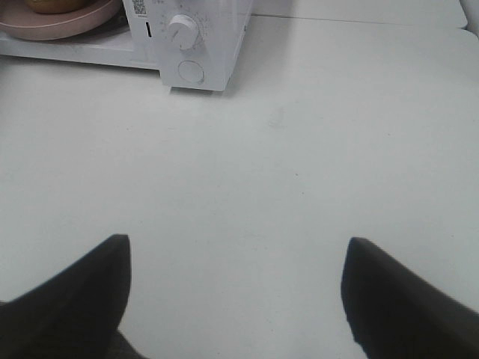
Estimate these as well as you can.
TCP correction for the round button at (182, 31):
left: 6 cm and up: 6 cm
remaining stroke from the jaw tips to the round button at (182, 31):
37 cm
